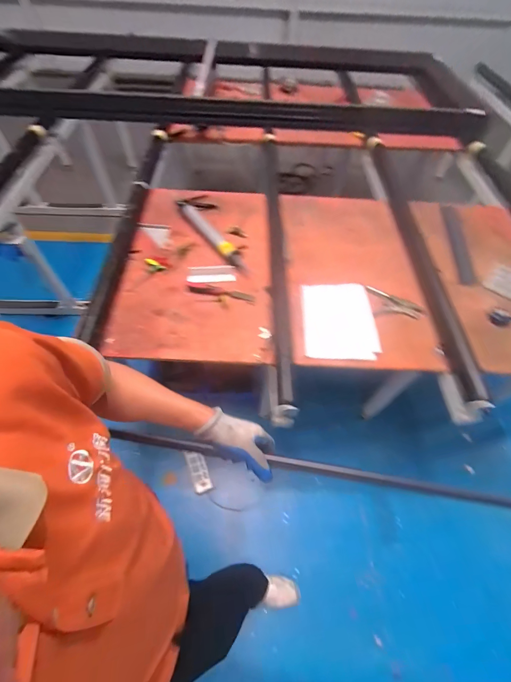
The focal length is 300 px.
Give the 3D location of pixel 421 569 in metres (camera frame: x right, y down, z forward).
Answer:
(0.736, 1.012, 1.349)

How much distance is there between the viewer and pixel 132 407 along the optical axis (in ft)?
1.567

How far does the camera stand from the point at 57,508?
22.7 centimetres

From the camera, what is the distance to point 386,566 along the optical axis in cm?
132.4

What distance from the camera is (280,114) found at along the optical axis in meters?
1.408

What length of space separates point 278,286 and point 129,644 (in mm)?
963

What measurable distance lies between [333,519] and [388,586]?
330 mm

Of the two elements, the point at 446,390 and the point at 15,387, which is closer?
the point at 15,387

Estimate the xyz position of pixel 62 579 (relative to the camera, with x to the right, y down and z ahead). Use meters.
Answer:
(-0.135, 0.166, 0.213)

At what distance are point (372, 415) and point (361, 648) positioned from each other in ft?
3.000

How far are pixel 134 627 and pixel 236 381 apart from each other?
114.8cm

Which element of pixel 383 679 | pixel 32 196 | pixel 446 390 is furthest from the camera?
pixel 32 196

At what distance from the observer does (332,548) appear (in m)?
1.344

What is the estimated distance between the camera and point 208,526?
1.410 metres

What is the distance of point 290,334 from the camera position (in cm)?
99.1

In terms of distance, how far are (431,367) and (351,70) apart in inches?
72.56

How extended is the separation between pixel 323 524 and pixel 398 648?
47.2cm

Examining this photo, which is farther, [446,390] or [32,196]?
[32,196]

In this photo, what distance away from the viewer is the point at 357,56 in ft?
5.414

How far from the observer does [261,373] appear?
1413mm

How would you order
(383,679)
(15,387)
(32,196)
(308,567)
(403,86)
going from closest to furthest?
(15,387) → (383,679) → (308,567) → (403,86) → (32,196)

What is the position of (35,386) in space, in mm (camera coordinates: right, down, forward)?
(-174, 36, 242)
